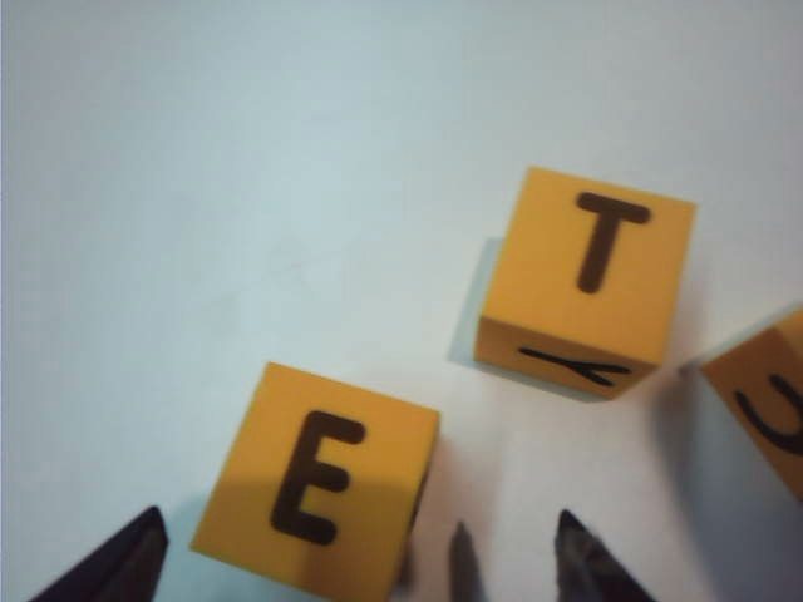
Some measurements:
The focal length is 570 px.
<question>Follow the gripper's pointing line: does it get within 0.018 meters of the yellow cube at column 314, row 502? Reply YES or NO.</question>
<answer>NO</answer>
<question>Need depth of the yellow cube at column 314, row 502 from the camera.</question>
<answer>0.143 meters</answer>
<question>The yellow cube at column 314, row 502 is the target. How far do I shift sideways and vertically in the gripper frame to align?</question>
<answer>left 0.016 meters, down 0.034 meters</answer>
